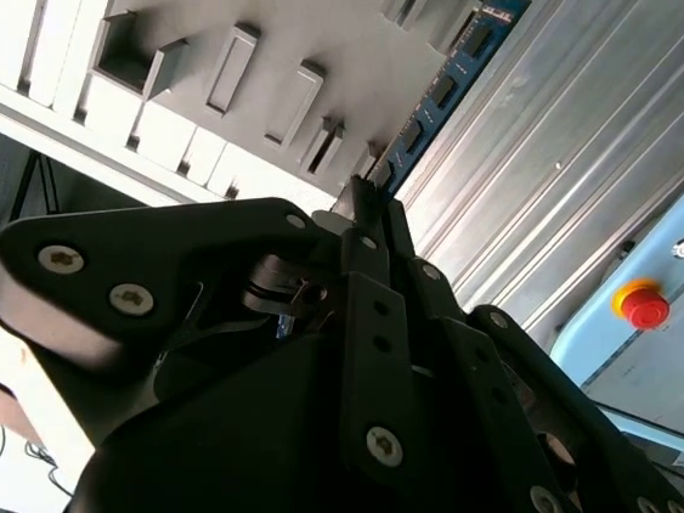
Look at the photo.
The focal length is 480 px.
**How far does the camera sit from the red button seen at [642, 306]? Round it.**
13 inches

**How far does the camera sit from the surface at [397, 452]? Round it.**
3 inches

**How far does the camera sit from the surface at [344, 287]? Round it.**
4 inches

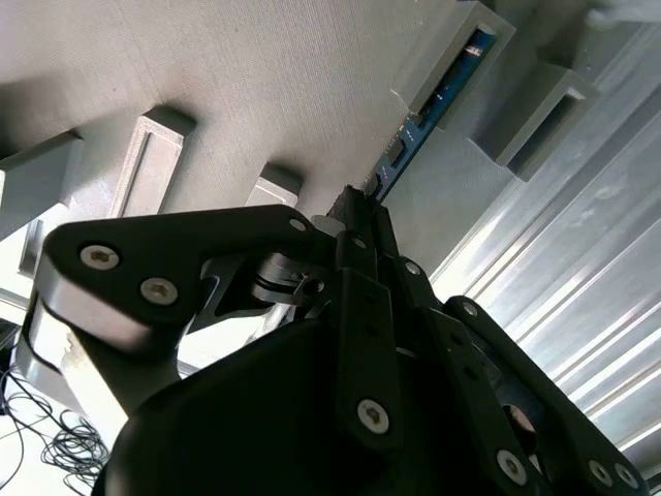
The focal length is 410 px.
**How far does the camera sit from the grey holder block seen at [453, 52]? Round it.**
5 inches

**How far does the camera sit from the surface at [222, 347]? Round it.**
9 inches

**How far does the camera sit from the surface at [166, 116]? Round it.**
6 inches

